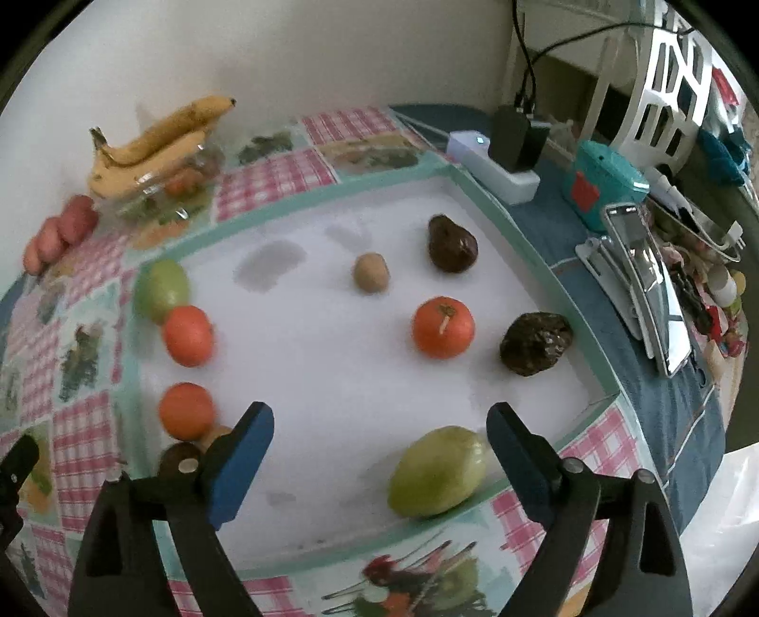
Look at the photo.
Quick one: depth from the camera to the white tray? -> 17.6 centimeters.
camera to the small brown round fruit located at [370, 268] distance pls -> 18.2 centimeters.
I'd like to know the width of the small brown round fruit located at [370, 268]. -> 2.3 centimeters.
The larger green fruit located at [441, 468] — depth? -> 11.4 centimeters.
